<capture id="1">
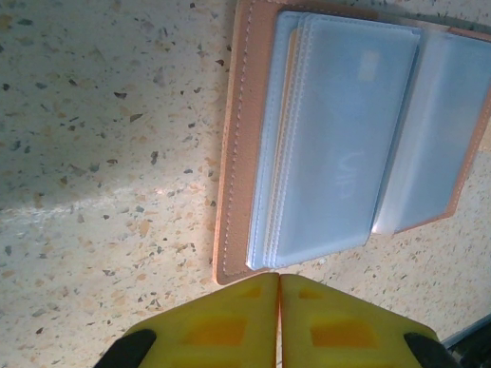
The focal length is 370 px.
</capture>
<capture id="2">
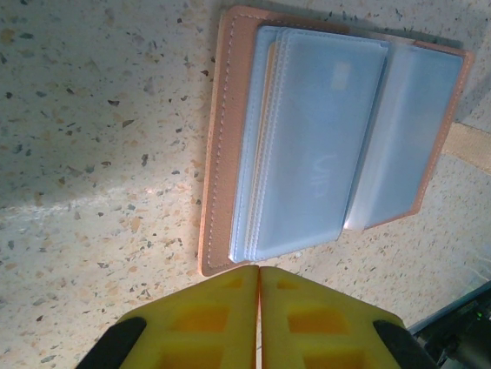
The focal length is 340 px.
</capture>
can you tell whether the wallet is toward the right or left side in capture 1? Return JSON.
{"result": "right"}

